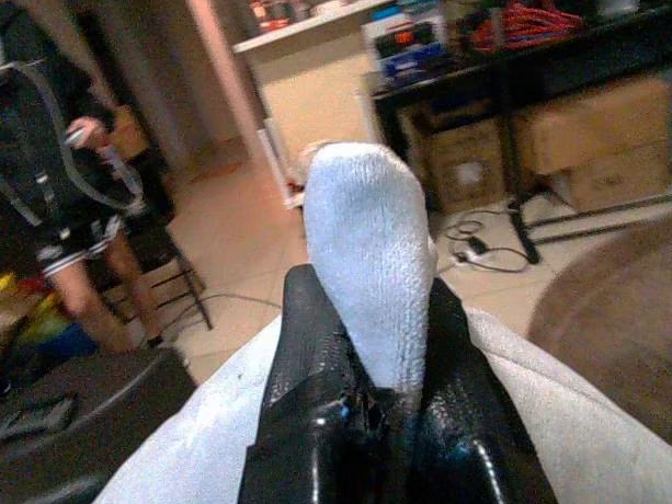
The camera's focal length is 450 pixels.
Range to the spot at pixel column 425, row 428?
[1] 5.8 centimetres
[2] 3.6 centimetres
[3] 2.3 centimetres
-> [1] 5.8 centimetres
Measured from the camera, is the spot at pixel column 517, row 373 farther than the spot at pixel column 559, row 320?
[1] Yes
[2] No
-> [2] No
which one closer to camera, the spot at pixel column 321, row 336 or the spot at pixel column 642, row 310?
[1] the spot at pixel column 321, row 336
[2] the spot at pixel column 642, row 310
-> [1] the spot at pixel column 321, row 336
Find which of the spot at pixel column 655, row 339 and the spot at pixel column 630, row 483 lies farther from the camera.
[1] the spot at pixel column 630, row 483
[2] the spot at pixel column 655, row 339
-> [2] the spot at pixel column 655, row 339
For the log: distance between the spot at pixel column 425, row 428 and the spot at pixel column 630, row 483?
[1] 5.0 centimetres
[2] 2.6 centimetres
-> [1] 5.0 centimetres
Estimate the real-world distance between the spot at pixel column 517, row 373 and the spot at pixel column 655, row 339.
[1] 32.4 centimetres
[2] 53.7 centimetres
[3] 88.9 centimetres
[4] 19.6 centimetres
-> [2] 53.7 centimetres
